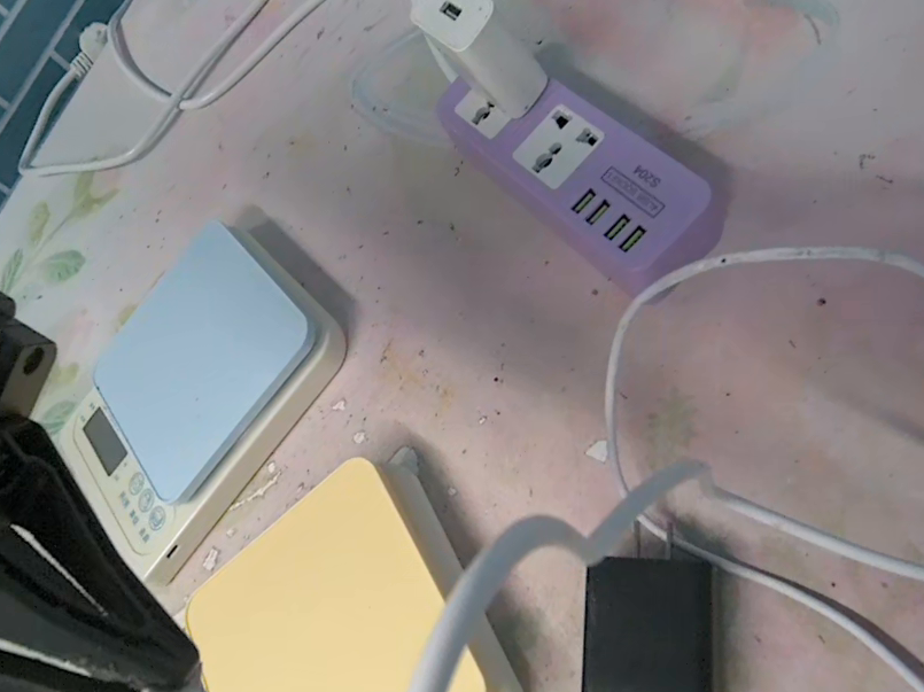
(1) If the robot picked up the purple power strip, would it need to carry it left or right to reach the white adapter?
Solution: Left
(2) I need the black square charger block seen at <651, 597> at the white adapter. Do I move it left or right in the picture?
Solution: Left
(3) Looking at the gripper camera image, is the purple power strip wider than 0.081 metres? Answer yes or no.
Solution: No
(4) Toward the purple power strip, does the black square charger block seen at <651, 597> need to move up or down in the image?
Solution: Up
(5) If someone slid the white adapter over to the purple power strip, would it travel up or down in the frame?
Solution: Down
